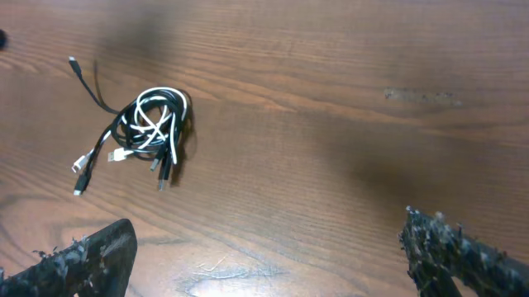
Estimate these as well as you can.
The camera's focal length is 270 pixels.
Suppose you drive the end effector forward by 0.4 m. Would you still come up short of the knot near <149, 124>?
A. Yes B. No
B
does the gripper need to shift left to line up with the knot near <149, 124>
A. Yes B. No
A
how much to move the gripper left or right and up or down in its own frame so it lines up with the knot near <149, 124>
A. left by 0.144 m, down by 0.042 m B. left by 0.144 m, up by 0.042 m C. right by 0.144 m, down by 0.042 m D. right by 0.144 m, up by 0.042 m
A
